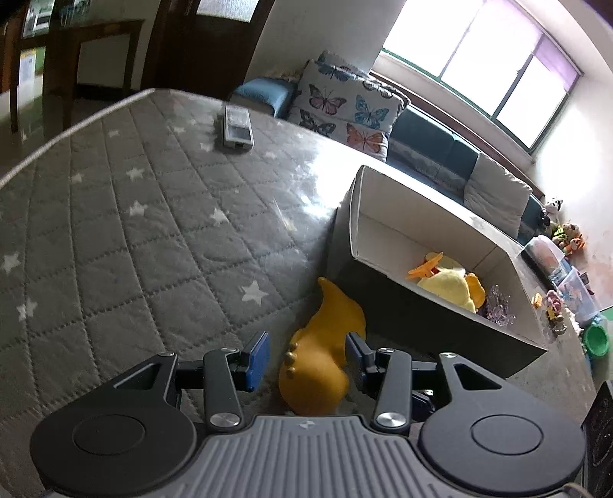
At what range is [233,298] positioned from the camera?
225 millimetres

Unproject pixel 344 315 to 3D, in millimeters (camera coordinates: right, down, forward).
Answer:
(25, 32, 201)

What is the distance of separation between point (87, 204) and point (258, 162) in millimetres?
240

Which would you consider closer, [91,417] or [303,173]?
[91,417]

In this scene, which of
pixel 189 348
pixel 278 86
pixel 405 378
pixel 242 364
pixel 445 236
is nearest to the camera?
pixel 405 378

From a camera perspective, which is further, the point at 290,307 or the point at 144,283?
the point at 290,307

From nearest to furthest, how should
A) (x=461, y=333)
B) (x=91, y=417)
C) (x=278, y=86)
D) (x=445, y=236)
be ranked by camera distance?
(x=91, y=417) < (x=461, y=333) < (x=445, y=236) < (x=278, y=86)

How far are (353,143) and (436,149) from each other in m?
0.71

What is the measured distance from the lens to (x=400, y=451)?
50mm

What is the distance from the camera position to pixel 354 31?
4.408 ft

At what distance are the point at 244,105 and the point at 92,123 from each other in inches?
34.55

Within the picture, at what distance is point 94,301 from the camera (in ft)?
0.56

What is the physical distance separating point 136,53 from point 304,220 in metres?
2.34

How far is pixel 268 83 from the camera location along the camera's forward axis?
118.7cm

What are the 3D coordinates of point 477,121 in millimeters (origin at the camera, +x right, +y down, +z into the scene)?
(1582, -1401, 2069)

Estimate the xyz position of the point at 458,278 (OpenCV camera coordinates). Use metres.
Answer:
(0.153, 0.008, 0.265)

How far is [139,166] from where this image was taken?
11.28 inches

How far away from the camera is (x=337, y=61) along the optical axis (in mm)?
1356

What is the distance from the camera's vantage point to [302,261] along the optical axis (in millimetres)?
285

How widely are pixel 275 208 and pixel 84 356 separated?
0.823 ft

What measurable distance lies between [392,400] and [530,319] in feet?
1.12

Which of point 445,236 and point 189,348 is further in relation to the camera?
point 445,236

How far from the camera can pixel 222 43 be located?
1511 mm
